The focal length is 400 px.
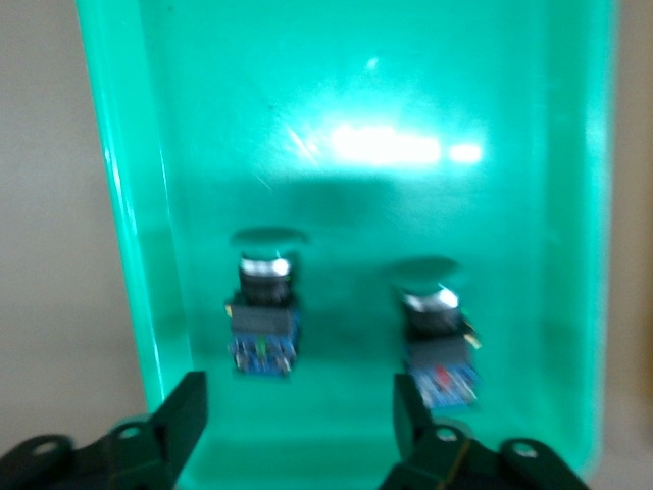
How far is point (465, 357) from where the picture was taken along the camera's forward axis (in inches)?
8.14

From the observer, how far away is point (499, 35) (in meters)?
0.204

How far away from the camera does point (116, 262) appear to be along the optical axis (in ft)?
0.785

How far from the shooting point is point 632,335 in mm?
228

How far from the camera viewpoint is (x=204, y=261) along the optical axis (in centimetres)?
23.6

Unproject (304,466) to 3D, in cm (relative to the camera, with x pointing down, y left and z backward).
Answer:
(13.4, 1.5, -24.0)

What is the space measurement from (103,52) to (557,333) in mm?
284

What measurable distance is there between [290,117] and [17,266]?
0.635 ft

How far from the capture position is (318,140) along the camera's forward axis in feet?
0.719

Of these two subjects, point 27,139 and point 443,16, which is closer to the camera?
point 443,16

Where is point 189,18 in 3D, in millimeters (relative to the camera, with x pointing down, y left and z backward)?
(-123, 76, -212)

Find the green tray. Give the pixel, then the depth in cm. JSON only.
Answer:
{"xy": [388, 92], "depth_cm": 21.2}

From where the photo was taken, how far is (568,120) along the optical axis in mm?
198

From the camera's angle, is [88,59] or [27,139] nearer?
[88,59]

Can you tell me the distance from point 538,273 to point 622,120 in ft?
0.300

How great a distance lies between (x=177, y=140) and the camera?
22.4 centimetres

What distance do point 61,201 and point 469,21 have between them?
252 mm

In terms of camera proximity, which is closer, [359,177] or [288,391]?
[359,177]
